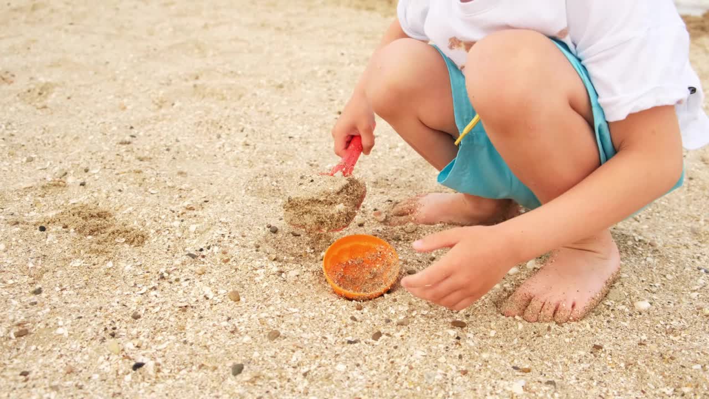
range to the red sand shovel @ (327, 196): 91.6 centimeters
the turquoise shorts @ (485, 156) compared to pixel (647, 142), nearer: pixel (647, 142)
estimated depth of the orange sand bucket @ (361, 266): 89.2 centimeters
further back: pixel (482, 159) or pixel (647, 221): pixel (647, 221)
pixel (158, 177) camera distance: 103.5 centimeters
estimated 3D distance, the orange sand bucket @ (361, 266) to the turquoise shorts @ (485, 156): 17.3 centimeters
